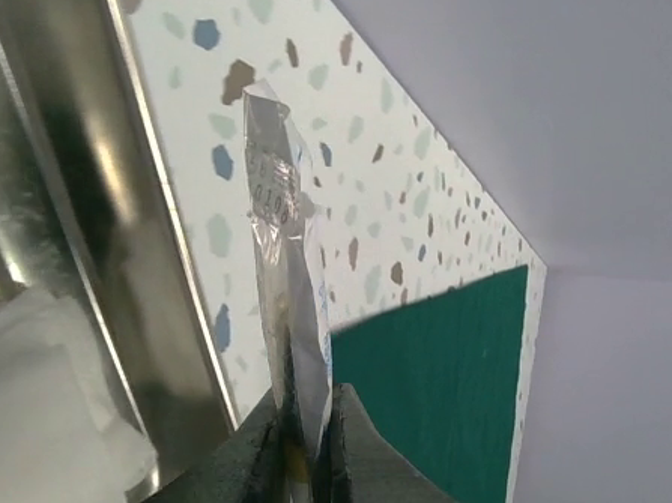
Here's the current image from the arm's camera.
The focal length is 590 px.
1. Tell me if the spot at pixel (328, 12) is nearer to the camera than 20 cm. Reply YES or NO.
NO.
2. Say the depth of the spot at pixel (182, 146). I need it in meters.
0.235 m.
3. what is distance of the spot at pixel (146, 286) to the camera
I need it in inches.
8.1 in.
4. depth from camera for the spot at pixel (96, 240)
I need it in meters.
0.195 m.
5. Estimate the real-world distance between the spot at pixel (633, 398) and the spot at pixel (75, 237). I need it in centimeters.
92.3 cm.
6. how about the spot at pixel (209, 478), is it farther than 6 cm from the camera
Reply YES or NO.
YES.
